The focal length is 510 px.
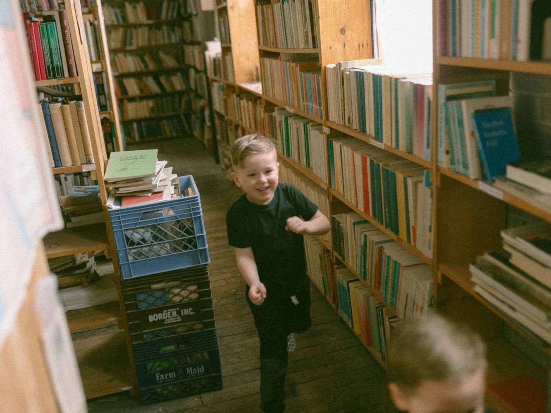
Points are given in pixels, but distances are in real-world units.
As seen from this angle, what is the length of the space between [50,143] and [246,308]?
156 cm

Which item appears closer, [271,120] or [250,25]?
[271,120]

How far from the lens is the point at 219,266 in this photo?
385 cm

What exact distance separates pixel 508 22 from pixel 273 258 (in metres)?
1.25

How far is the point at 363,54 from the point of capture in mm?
2732

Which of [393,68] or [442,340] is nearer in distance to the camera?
[442,340]

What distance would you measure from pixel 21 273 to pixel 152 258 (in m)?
1.44

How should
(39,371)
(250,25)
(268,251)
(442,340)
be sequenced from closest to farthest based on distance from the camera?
(39,371)
(442,340)
(268,251)
(250,25)

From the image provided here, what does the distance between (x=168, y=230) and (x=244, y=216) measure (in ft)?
1.15

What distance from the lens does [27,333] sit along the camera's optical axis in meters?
0.82

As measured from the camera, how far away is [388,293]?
2.29 meters

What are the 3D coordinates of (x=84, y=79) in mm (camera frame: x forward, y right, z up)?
(2174, -808, 535)

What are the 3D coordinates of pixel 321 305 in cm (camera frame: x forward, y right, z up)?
(317, 29, -61)

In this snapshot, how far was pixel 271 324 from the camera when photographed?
2.15m

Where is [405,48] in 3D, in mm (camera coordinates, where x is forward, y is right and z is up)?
(2608, 666, 806)

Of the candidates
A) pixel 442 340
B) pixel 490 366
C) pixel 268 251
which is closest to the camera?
pixel 442 340

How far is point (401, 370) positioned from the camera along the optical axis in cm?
123

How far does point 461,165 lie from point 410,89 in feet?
1.44

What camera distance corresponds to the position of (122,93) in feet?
28.2

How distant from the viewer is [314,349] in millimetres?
2716

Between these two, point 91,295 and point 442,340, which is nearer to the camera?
point 442,340

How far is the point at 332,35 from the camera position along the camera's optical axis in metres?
2.66

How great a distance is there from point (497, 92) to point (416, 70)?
60 cm
